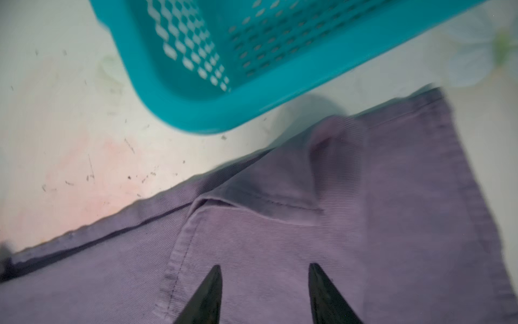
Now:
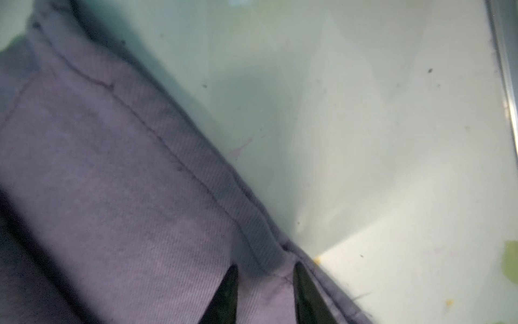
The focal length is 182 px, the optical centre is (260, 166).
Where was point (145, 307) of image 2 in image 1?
[356, 213]
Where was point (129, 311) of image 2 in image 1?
[346, 212]
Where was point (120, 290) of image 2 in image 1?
[348, 197]
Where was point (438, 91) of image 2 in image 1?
out of view
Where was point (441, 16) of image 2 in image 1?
out of view
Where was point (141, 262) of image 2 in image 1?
[367, 184]
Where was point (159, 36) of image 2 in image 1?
[409, 89]
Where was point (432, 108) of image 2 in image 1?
out of view
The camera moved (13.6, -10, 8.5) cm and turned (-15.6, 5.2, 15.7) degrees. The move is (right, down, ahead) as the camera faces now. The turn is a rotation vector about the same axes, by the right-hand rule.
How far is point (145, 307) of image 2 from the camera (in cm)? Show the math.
Same point in image 1: (356, 213)
Lens distortion: small, but non-square pixels can throw off triangulation
Depth by eye ≈ 9.6 cm
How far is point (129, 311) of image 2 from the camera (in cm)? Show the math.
Same point in image 1: (346, 212)
Lens distortion: small, but non-square pixels can throw off triangulation
Depth by eye ≈ 9.6 cm
